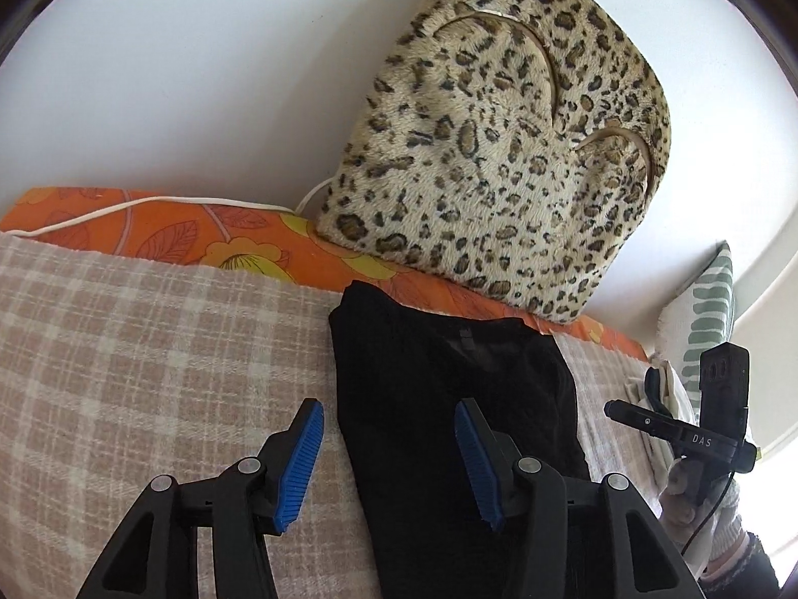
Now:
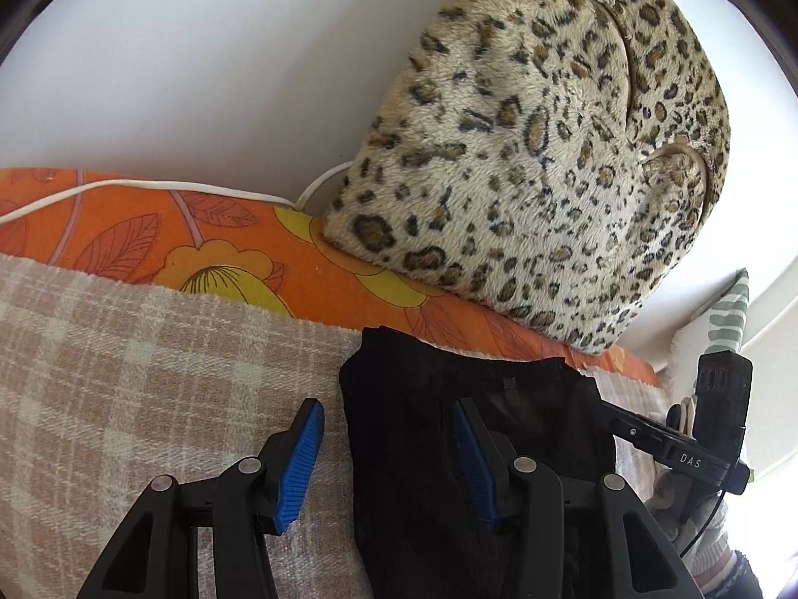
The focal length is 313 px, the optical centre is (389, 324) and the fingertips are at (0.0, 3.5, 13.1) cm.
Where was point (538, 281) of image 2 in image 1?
[489, 255]
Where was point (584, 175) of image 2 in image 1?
[516, 166]
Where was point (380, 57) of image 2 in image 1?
[351, 90]
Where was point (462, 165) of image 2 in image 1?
[412, 172]
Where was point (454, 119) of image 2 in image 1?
[402, 139]
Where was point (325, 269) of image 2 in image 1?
[318, 254]
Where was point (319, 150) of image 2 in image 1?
[310, 169]
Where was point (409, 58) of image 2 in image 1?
[367, 98]
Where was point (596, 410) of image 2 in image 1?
[557, 364]
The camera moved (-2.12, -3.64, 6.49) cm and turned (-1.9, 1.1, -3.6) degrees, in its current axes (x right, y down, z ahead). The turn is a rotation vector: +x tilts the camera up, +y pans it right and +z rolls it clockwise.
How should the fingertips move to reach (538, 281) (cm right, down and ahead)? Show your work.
Same point in image 1: (489, 255)
Lens distortion: too large to triangulate
Depth by eye: about 22.5 cm
Right of the camera: about 11.7 cm
Down from the camera: about -3.4 cm
From the fingertips = (right, down, depth) - fingertips = (11.7, -3.4, 22.5) - (0.0, 3.5, 13.1) = (11.7, -6.9, 9.4) cm
Between the fingers? no
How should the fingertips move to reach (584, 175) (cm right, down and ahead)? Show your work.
Same point in image 1: (516, 166)
Lens distortion: too large to triangulate
Depth by eye: about 17.8 cm
Right of the camera: about 14.3 cm
Down from the camera: about -11.0 cm
From the fingertips = (right, down, depth) - fingertips = (14.3, -11.0, 17.8) - (0.0, 3.5, 13.1) = (14.3, -14.5, 4.7) cm
Between the fingers? no
